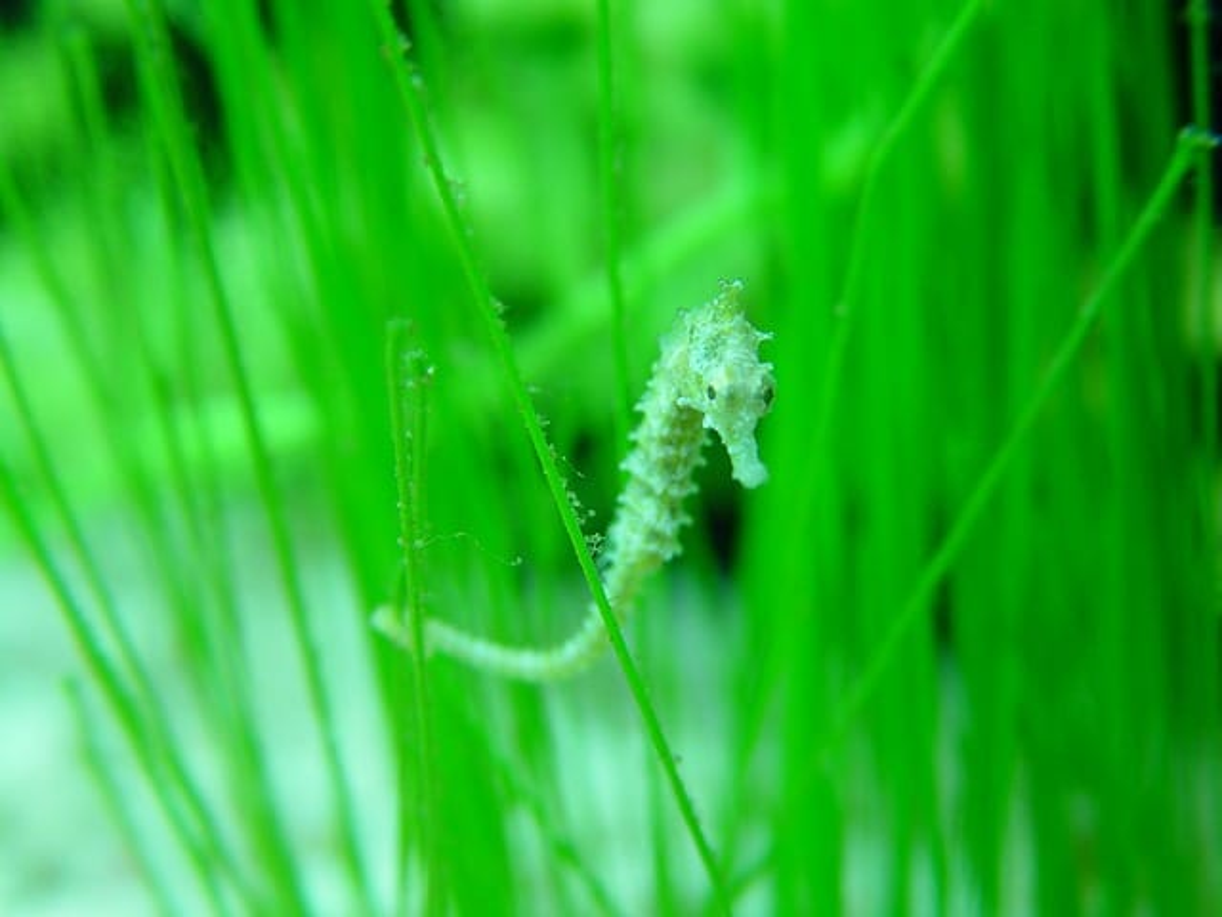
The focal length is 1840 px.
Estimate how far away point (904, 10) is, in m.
0.125
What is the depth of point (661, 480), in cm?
9.2
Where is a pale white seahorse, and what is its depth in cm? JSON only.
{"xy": [653, 484], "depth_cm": 9.2}
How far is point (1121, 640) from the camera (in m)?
0.126
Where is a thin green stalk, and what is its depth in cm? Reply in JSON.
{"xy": [1018, 432], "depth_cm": 9.7}
